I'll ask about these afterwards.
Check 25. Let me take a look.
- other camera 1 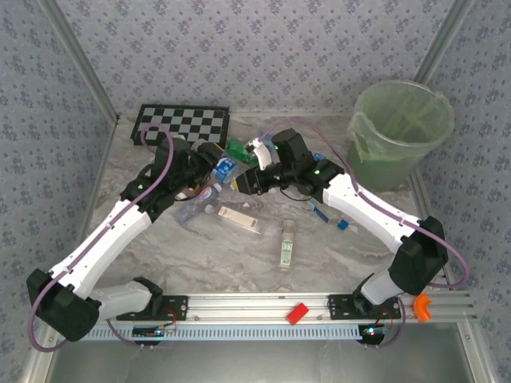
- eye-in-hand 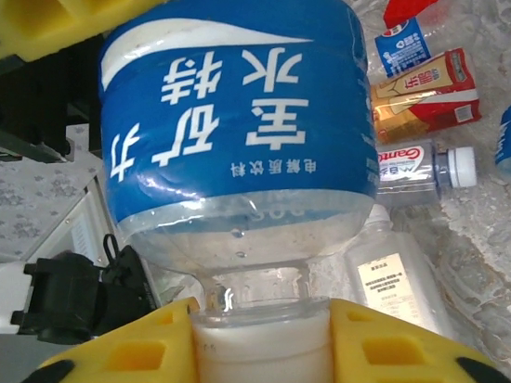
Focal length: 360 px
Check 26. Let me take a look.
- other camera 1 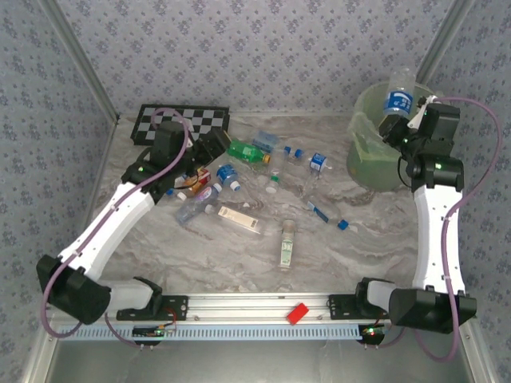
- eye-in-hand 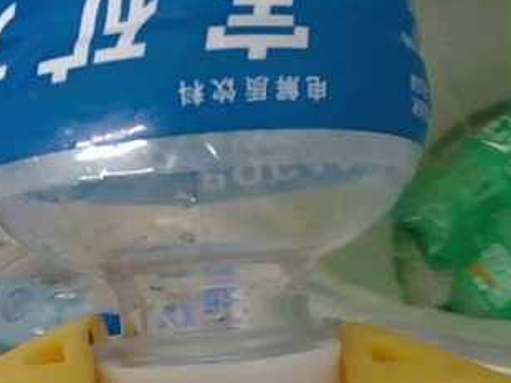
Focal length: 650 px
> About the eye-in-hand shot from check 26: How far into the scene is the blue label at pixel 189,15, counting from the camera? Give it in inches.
Its depth is about 2.7 in.
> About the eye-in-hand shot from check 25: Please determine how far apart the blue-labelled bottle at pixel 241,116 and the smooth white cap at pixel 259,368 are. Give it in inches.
Somewhere around 1.9 in.
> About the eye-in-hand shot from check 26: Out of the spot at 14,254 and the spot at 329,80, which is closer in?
That would be the spot at 329,80.
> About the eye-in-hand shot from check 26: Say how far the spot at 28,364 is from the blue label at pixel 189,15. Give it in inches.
roughly 1.8 in
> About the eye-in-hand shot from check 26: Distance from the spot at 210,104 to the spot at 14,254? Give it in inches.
approx 23.9 in
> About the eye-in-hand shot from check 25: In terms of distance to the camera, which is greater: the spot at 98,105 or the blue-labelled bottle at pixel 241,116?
The spot at 98,105 is the farther one.
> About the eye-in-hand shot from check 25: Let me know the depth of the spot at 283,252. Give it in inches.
It's about 3.0 in away.
